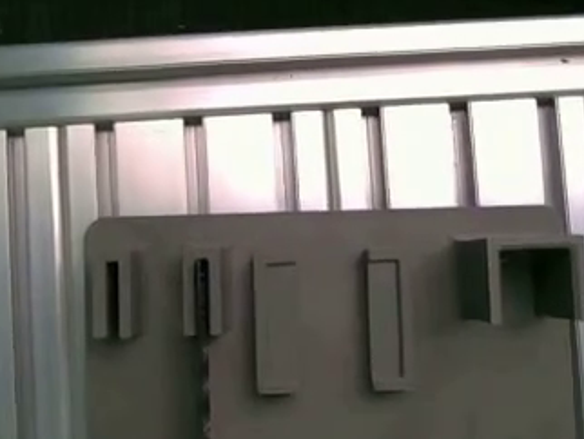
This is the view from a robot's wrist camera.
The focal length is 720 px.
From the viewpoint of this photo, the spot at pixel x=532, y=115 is 327mm away.
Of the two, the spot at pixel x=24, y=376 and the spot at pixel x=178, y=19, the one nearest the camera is the spot at pixel x=24, y=376.
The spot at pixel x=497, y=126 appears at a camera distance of 325mm.
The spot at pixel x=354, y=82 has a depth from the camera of 322mm.
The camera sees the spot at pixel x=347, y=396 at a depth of 308mm.
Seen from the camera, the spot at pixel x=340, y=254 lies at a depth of 311mm.
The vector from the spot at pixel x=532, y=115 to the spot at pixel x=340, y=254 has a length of 108mm.
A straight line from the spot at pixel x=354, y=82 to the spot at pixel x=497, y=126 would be 67mm long.
